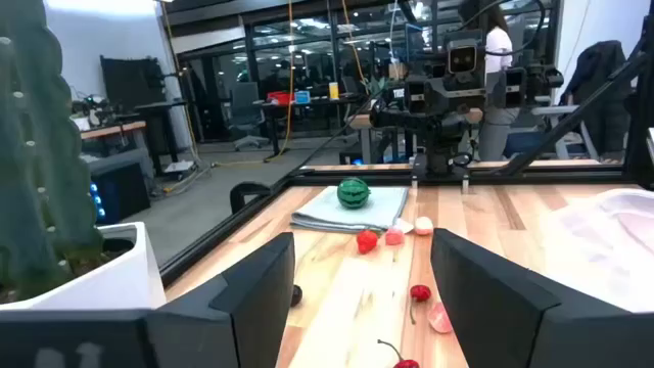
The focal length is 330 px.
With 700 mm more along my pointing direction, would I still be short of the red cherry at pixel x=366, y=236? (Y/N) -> N
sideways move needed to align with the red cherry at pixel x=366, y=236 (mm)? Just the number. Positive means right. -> +43
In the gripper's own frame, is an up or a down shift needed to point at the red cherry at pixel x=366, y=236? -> down
